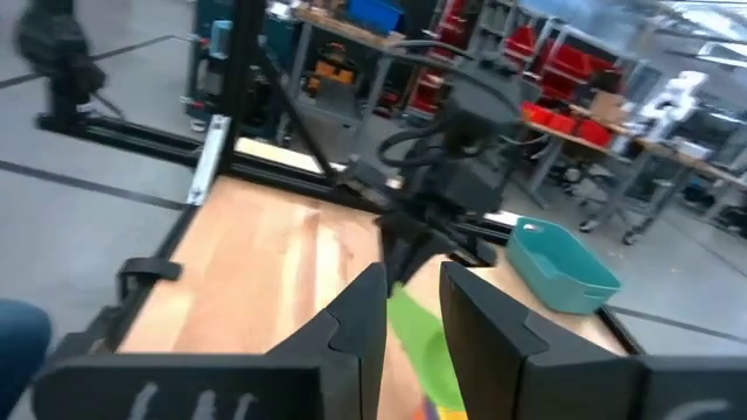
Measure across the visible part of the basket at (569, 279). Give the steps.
Real size ≈ 20.7 cm
Edges: (516, 225), (598, 308)
Apparent size = √((598 − 516)² + (308 − 225)²) = 117 px
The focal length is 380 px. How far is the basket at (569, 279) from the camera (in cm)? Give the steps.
Depth = focal length × real size / apparent size = 380 × 20.7 / 117 = 67.2 cm
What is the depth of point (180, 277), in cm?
43.8
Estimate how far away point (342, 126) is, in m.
3.58
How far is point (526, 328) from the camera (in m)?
0.07
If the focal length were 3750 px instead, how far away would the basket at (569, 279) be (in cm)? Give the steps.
Depth = focal length × real size / apparent size = 3750 × 20.7 / 117 = 663.5 cm
